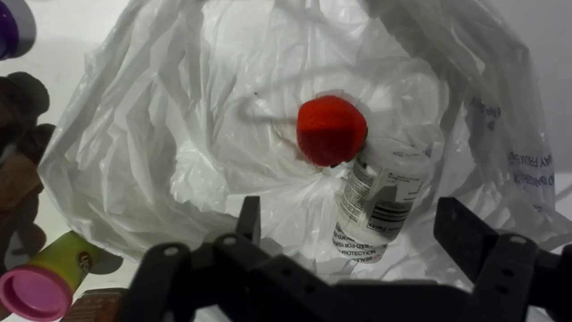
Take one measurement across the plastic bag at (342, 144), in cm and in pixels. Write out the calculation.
True size ≈ 27.8 cm
Opposite edges: (49, 144), (548, 144)
Apparent size = 548 − 49 = 499 px
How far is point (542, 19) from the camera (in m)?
0.211
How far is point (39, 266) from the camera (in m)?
0.241
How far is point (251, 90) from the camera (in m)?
0.225
